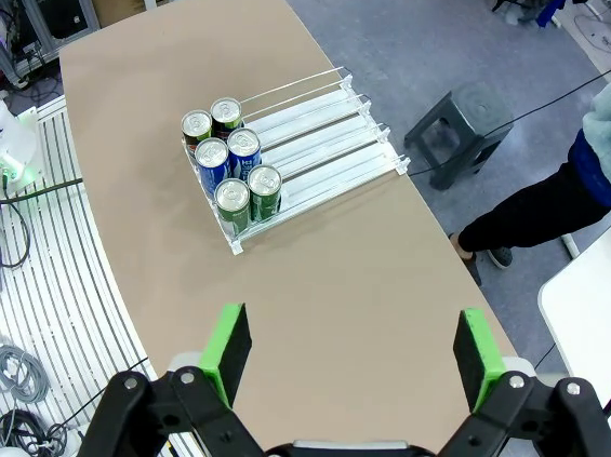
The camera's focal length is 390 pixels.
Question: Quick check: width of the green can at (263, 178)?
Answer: Around 4.2 cm across.

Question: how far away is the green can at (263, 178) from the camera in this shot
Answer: Around 56.9 cm.

